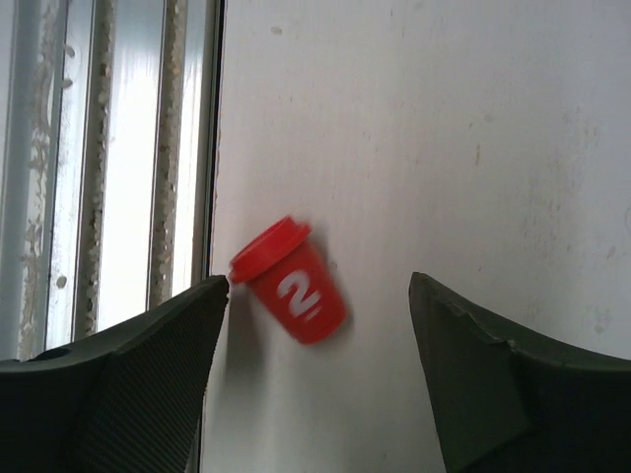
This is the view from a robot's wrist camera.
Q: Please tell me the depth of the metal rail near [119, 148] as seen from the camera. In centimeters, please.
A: 15.6 centimeters
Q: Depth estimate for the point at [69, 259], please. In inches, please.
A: 6.0 inches
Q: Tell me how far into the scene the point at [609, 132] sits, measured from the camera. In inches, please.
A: 6.8 inches
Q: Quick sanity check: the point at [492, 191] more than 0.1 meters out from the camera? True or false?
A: true
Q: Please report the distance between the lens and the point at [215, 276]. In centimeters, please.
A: 14.6 centimeters
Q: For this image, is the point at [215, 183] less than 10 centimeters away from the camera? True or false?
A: false
